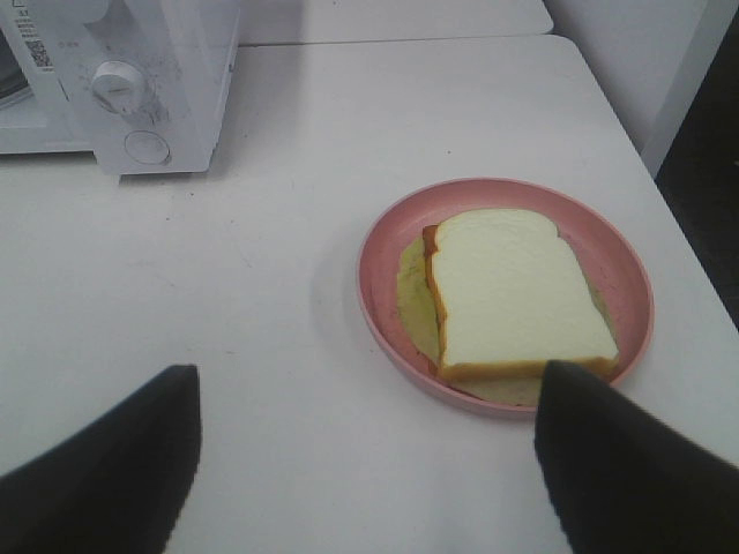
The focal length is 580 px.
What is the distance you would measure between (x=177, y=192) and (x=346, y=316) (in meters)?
0.211

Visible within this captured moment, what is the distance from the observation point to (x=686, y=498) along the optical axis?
0.235 feet

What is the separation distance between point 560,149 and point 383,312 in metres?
0.262

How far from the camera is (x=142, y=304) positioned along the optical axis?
43.7 centimetres

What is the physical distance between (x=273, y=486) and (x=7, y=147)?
1.201 feet

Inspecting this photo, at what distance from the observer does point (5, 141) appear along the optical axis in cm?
48.4

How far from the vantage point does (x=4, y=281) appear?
456mm

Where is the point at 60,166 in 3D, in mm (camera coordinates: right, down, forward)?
(-289, -82, 545)

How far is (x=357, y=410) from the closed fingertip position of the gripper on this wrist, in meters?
0.262

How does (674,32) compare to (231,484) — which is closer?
(231,484)

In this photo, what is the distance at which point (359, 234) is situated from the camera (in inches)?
18.88

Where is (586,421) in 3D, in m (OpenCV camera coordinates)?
(0.037, 0.029, 0.099)

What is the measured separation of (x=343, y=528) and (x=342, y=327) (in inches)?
5.36

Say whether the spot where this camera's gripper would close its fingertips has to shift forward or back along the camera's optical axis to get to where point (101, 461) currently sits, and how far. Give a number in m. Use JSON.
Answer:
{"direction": "back", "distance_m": 0.041}

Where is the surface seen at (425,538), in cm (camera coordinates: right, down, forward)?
(3.1, 15.7, 32.1)

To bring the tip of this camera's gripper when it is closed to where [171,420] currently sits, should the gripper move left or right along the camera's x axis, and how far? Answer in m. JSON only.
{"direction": "left", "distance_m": 0.035}

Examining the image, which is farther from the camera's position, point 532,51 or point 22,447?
point 532,51

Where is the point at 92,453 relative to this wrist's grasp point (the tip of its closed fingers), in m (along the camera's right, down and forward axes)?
(-0.039, -0.003, -0.039)

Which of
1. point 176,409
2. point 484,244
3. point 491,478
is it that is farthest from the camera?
point 484,244

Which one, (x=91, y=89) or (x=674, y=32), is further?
(x=674, y=32)

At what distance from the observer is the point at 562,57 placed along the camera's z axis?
662 millimetres

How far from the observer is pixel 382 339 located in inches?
14.72

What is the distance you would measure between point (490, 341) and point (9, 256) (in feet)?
1.273

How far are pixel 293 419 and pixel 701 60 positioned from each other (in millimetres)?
464

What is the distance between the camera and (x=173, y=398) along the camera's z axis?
0.103 meters

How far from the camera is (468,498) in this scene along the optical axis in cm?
33.5

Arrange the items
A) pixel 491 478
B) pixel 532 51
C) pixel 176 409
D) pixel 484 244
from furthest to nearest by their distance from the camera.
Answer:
pixel 532 51, pixel 484 244, pixel 491 478, pixel 176 409
